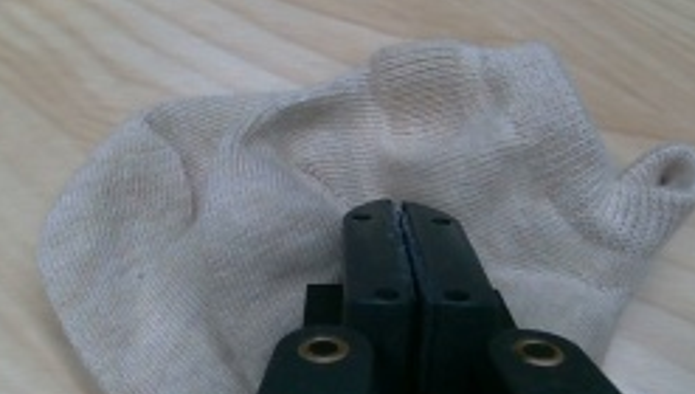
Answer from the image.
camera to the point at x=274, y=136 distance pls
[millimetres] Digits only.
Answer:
109
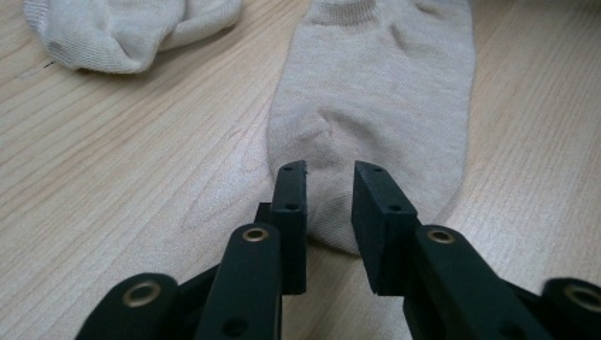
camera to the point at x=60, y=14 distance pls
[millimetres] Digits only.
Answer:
130
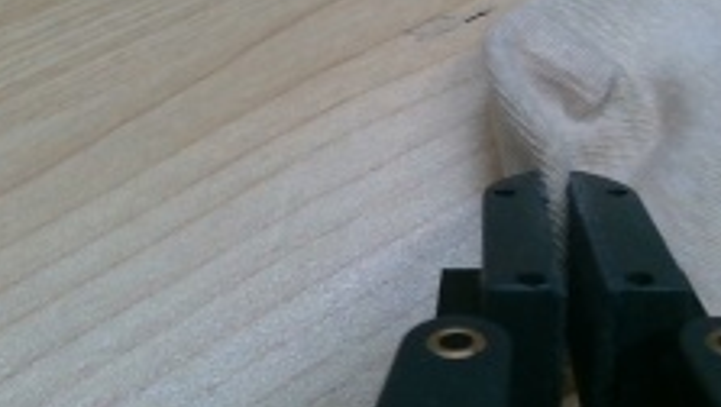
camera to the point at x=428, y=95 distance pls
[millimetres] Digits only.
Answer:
131
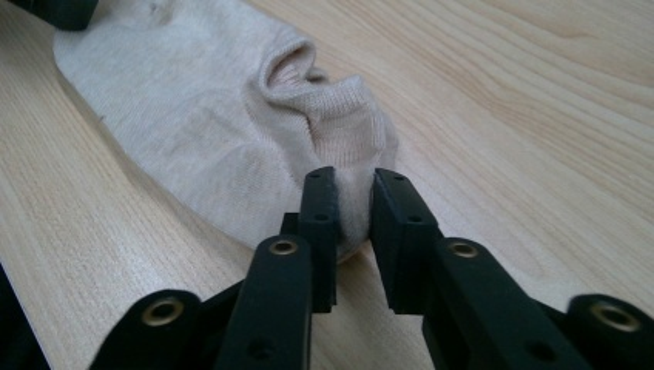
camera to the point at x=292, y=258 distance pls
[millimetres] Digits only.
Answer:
67
